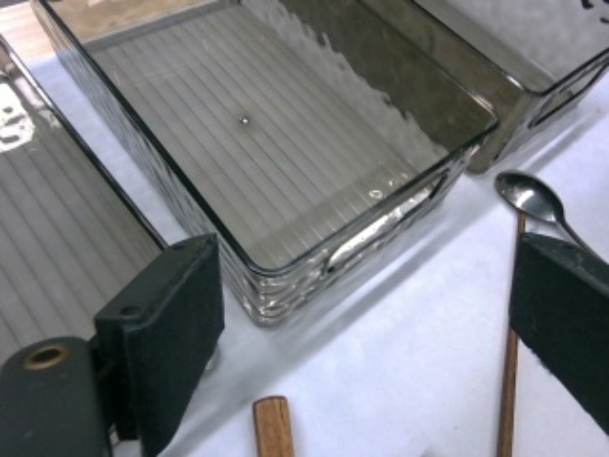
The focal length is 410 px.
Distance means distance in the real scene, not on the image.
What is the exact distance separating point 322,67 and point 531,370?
25.1cm

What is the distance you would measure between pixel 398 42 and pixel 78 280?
0.221 metres

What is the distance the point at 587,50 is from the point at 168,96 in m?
0.324

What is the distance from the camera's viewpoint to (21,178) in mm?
252

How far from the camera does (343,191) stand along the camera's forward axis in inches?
10.51

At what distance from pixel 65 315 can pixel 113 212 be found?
0.202 ft

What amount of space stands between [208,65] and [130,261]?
165 mm

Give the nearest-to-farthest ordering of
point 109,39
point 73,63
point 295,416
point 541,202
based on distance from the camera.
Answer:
point 295,416
point 73,63
point 541,202
point 109,39

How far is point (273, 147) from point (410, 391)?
0.173 metres

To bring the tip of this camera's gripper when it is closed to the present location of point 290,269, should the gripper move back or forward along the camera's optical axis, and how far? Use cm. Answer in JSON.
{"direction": "forward", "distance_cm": 4.4}

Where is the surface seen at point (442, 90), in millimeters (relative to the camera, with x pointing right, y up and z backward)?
(78, 78, -229)

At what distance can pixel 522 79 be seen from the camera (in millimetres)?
340

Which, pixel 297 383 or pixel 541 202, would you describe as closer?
pixel 297 383

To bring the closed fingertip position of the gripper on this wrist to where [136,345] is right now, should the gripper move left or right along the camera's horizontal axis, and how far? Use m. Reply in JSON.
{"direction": "left", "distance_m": 0.043}

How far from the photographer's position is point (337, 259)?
198mm

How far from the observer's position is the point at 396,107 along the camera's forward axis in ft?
0.883

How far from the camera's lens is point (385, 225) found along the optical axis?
0.214 m

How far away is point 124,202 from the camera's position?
0.247 meters

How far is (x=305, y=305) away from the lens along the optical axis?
22.9 cm

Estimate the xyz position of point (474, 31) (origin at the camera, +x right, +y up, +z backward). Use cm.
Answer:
(15.8, 18.2, -36.9)

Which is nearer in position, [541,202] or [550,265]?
[550,265]

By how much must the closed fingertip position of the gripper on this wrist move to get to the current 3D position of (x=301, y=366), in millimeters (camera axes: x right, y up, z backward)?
(-19, -63, -100)

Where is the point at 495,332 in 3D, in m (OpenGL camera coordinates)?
(0.110, -0.060, -0.230)

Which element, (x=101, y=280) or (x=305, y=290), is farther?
(x=101, y=280)

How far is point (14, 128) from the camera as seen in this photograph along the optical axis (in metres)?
0.270

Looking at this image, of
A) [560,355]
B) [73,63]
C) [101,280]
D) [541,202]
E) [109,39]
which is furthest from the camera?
[109,39]

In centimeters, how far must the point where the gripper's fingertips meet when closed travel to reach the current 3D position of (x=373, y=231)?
9.7
